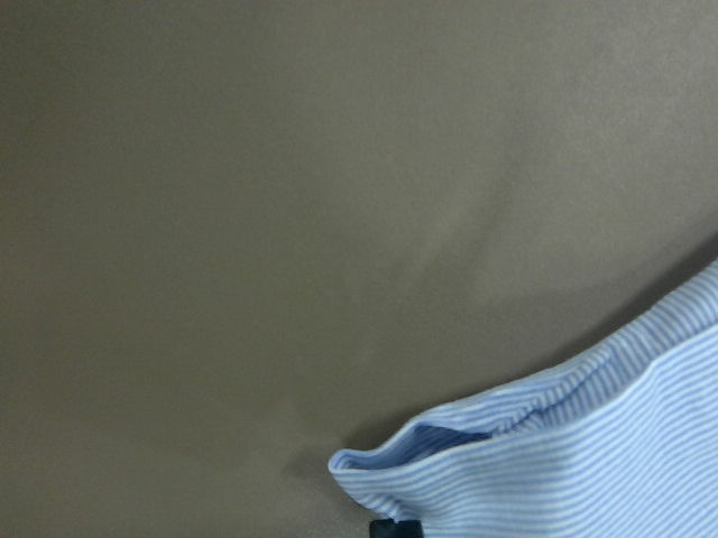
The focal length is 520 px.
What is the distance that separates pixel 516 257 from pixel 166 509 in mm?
132

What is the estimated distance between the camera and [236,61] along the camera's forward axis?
0.148 m

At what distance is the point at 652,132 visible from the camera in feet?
0.549

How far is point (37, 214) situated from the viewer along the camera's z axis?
0.144m

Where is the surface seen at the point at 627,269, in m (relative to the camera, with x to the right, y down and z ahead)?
(0.088, -0.001, 0.171)

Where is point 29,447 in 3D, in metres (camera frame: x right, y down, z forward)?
(-0.095, 0.051, 0.150)

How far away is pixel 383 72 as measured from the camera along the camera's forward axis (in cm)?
15.4

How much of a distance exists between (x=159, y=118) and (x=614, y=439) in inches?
6.30

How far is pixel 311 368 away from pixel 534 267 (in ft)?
0.253

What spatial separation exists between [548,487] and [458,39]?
134 mm

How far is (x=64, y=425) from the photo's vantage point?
15.0cm

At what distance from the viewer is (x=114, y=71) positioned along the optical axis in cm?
14.3

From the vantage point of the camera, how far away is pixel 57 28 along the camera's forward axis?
5.53 inches

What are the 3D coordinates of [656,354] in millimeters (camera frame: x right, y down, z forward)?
(89, 25, 156)

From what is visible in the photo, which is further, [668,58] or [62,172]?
[668,58]

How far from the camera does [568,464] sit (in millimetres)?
149

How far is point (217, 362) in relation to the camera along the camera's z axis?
15.5 cm

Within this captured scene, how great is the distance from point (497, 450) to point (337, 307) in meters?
0.063

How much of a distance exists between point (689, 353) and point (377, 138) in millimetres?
113
